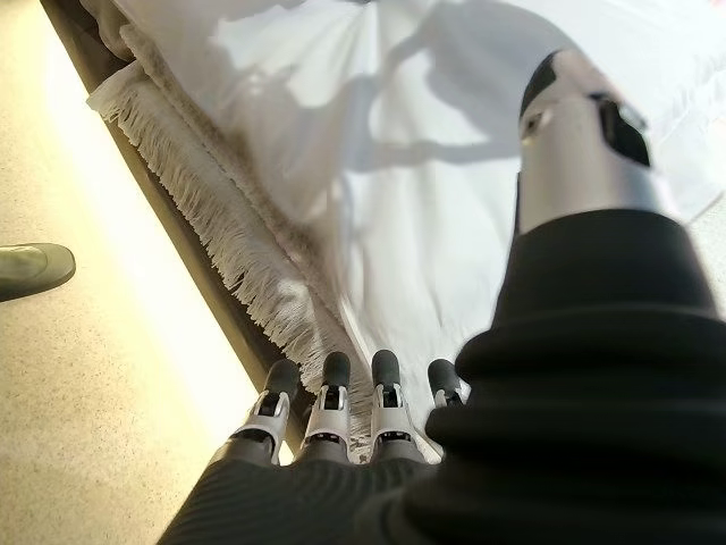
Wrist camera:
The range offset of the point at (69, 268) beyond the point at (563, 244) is 32 cm.
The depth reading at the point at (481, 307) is 21 cm.
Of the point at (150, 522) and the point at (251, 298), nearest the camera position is the point at (251, 298).
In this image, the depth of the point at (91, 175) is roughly 43 cm.
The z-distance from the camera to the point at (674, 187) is 23 cm.
